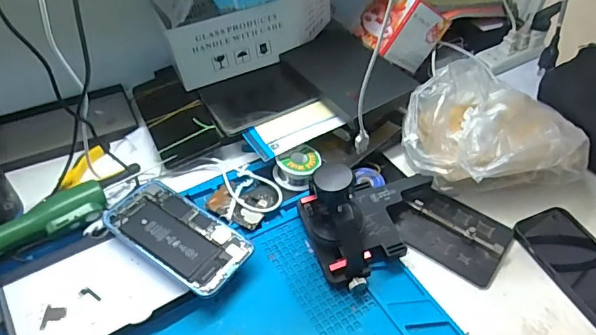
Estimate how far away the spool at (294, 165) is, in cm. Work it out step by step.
Edge pixels: (274, 165), (321, 165)
Actual span across the view ~ 5.6 cm
Span in pixels = 321 - 274 = 47 px
Focal length ~ 450 px
Distance from the camera = focal length * actual span / span in pixels = 450 * 5.6 / 47 = 53.6 cm
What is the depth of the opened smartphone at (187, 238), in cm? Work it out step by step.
Edge pixels: (124, 197), (233, 274)
Actual span across the view ~ 13.5 cm
Span in pixels = sqrt((233 - 124)**2 + (274 - 197)**2) = 133 px
Distance from the camera = focal length * actual span / span in pixels = 450 * 13.5 / 133 = 45.7 cm
